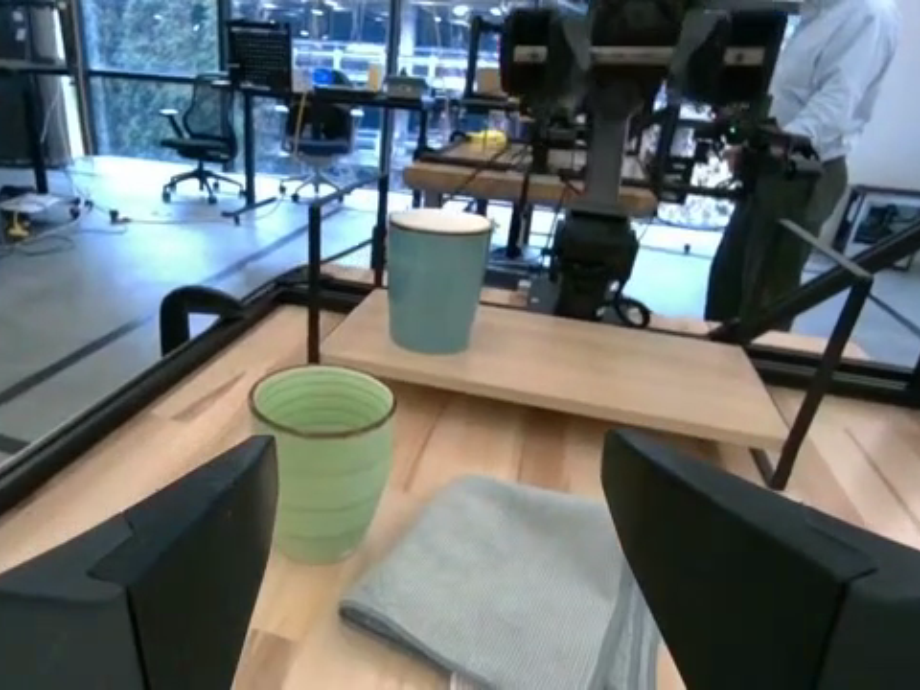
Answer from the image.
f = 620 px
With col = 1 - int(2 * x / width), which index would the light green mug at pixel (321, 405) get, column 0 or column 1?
column 1
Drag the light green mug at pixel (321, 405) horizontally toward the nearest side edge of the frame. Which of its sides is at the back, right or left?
right
